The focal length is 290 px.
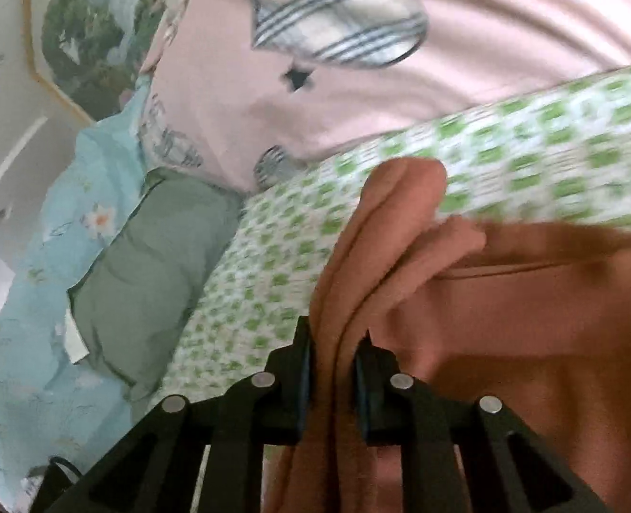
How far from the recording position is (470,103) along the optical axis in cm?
26.8

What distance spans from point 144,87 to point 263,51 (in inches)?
23.32

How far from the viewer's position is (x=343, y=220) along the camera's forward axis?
366mm

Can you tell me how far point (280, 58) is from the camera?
30.1cm

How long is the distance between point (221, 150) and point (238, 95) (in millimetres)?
149

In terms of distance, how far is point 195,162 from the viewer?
596 millimetres

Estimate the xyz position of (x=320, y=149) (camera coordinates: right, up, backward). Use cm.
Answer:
(0.6, 16.5, -43.3)

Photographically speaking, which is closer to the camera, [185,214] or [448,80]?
[448,80]

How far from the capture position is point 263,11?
251mm

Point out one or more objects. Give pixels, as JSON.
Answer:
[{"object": "pink quilt", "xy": [475, 7]}]

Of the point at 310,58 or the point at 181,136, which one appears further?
the point at 181,136

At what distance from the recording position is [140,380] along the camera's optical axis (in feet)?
1.76

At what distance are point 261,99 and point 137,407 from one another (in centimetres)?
70.9

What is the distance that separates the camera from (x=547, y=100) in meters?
0.19

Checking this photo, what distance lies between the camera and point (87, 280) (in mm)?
545

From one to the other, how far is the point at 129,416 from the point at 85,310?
288mm

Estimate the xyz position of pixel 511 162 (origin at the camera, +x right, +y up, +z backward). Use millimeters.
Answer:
(184, 89, -222)

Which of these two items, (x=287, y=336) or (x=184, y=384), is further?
(x=184, y=384)
